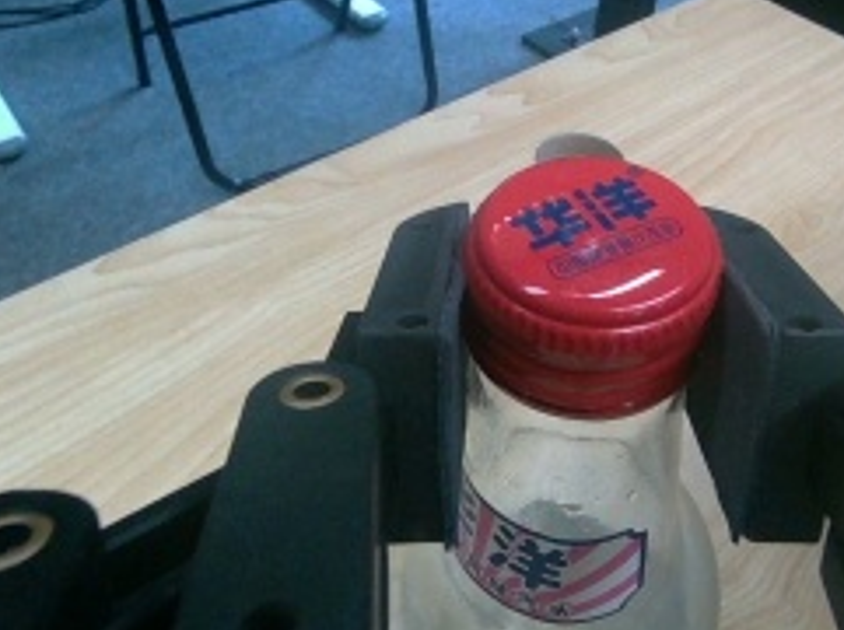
How wide does the hand have to open to take the red cap? (in centimetres) Number only.
2.9
How far back from the lens is the red cap? (in centimetres) Number only.
8.8
